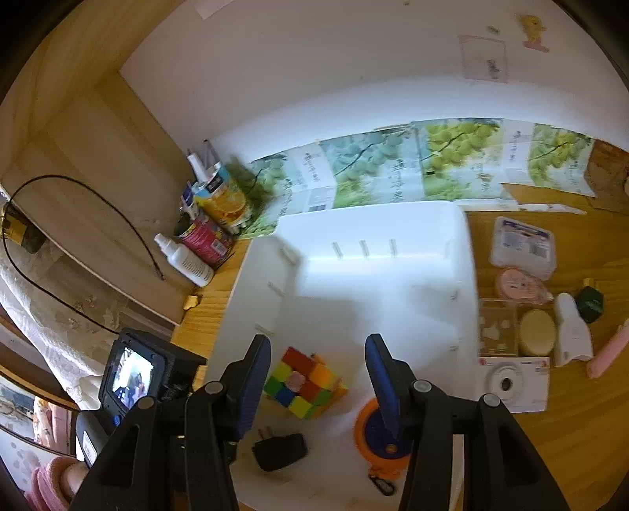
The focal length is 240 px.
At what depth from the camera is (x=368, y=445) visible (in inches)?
6.74

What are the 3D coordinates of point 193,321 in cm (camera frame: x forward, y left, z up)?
(38.5, 22.3, -7.8)

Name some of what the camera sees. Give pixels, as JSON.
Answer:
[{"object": "white bin", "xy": [464, 275]}, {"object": "wooden table", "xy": [558, 440]}]

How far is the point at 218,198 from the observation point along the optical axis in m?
0.378

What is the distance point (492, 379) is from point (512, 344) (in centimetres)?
5.2

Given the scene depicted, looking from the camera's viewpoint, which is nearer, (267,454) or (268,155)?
(267,454)

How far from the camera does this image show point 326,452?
0.202 meters

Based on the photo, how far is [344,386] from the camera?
0.231m

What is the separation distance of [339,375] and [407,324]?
9.2 centimetres

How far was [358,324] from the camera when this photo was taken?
0.876ft

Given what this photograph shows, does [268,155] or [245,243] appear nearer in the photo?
[268,155]

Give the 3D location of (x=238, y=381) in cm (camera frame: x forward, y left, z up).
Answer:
(7.7, 2.8, -3.7)

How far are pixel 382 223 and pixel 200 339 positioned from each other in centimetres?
32.6

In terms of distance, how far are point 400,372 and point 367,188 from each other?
1.180ft

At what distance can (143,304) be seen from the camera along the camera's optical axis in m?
0.325

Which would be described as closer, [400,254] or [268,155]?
[400,254]

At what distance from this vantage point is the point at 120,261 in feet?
0.933

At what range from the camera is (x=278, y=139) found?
0.354 m
